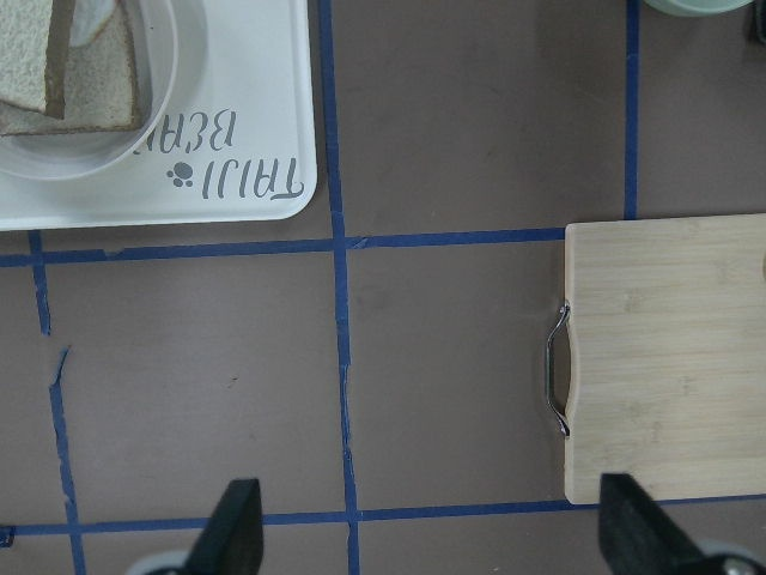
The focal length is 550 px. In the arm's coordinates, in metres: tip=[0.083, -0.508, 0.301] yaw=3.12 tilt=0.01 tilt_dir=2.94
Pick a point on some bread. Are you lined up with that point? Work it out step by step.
Bread: at (36, 26)
Spot straight below the gripper: (399, 323)
Error right in the image ≈ -0.247 m
Error up in the image ≈ 0.219 m
Image right, in the arm's axes = (cos(yaw), sin(yaw)) = (cos(3.12), sin(3.12)) = (-1.000, 0.022)
Image up, in the arm's axes = (-sin(yaw), cos(yaw)) = (-0.022, -1.000)
Move = error right * image right + error up * image up = -0.247 * (-1.000, 0.022) + 0.219 * (-0.022, -1.000) = (0.242, -0.224) m
New position = tip + move = (0.083, -0.508) + (0.242, -0.224) = (0.325, -0.732) m
Length of the move = sqrt(0.242^2 + (-0.224)^2) = 0.330 m
Lined up (within 0.02 m)? 0.330 >= 0.02, so no
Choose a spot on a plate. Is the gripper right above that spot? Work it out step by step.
Plate: at (62, 156)
Spot straight below the gripper: (399, 323)
Error right in the image ≈ -0.265 m
Error up in the image ≈ 0.139 m
Image right, in the arm's axes = (cos(yaw), sin(yaw)) = (cos(3.12), sin(3.12)) = (-1.000, 0.022)
Image up, in the arm's axes = (-sin(yaw), cos(yaw)) = (-0.022, -1.000)
Move = error right * image right + error up * image up = -0.265 * (-1.000, 0.022) + 0.139 * (-0.022, -1.000) = (0.262, -0.145) m
New position = tip + move = (0.083, -0.508) + (0.262, -0.145) = (0.345, -0.653) m
Length of the move = sqrt(0.262^2 + (-0.145)^2) = 0.299 m
Lined up (within 0.02 m)? 0.299 >= 0.02, so no
